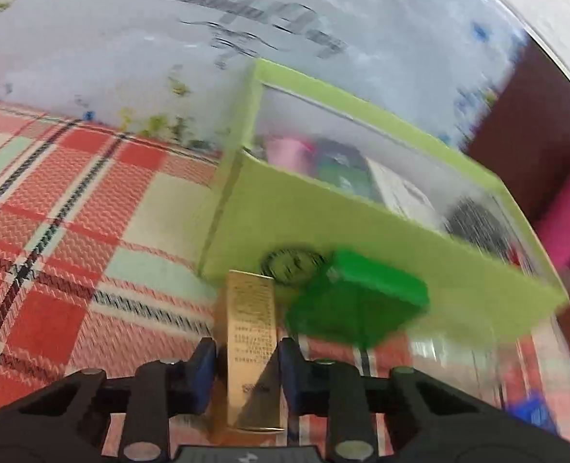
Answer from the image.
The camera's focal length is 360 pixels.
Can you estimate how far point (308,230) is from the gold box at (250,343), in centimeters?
6.5 centimetres.
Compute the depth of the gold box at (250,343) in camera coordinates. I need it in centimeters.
13.1 centimetres.
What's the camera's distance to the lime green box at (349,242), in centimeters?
17.8 centimetres.
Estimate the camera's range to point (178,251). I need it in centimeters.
20.8 centimetres.
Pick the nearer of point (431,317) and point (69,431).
Point (69,431).
